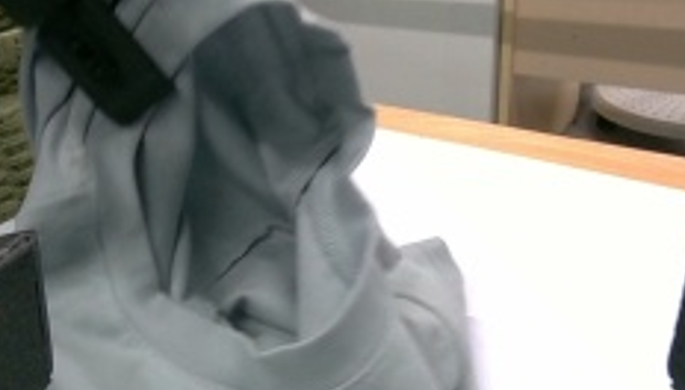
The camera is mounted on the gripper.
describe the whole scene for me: A grey-blue piece of fabric, like a garment, is held up at the upper left by a black gripper finger, with an opening facing the camera. It's over a white table with an orange wood-look edge. Behind the table are grey and tan panels, and some green textured material shows at the left.
Figure out whether the shirt near <240, 344> or the spot at pixel <680, 84> is nearer the camera. Reply in plain English. The shirt near <240, 344>, it seems.
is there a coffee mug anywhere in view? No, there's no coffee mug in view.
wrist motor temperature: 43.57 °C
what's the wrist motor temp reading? 43.57 °C
Find the distance between the spot at pixel <78, 338> and the camera. Reply in plain English. It's roughly 20 centimetres from the lens.
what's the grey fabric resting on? The grey fabric is on the white tabletop.
